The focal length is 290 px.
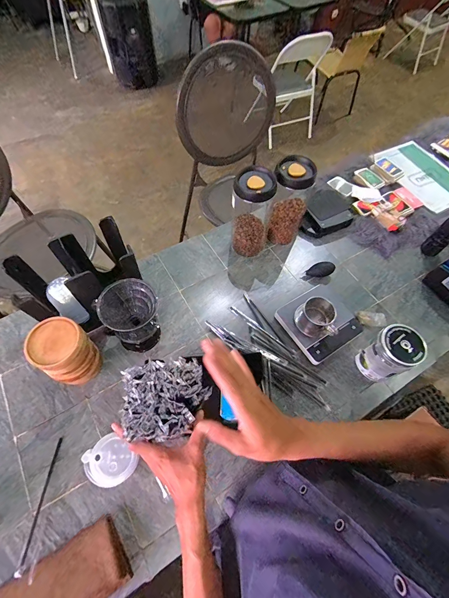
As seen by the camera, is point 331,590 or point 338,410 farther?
point 338,410

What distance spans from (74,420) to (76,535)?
199 mm

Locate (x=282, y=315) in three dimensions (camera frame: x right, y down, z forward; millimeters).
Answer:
(145, 42, 715)

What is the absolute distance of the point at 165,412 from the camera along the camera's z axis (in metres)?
0.418

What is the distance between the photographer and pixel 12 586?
1.561 ft

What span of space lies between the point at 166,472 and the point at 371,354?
46.3 centimetres

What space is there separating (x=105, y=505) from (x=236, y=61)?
7.293 feet

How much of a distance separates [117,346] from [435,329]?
814 millimetres

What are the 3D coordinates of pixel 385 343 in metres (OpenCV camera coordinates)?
(0.322, 0.089, 0.573)

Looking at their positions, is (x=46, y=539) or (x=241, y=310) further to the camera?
(x=241, y=310)

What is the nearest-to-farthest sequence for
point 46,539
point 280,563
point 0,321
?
1. point 280,563
2. point 46,539
3. point 0,321

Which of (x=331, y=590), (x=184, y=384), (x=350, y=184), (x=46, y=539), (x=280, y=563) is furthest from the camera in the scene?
(x=350, y=184)

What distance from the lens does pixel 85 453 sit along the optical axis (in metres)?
0.560

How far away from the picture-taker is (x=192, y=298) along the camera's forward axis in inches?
30.02

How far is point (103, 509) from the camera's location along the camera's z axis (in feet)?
1.777

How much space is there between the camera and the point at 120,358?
0.673m

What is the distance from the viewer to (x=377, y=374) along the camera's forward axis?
630 mm

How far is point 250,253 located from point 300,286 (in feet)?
0.550

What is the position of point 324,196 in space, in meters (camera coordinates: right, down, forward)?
(0.321, -0.329, 0.917)

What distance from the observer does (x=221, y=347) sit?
418mm

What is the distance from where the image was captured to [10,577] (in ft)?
1.597

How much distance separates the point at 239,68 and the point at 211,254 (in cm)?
164.6

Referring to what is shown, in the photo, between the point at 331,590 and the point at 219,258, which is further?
the point at 219,258
